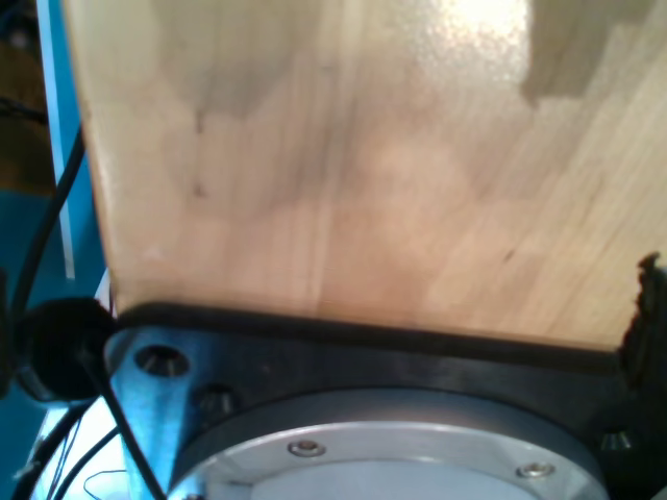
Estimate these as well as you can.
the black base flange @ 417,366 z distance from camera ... 5.6in
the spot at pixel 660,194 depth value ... 4.5in
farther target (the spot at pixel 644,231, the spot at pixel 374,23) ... the spot at pixel 644,231
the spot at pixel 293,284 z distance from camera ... 5.3in
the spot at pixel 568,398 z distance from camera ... 5.9in
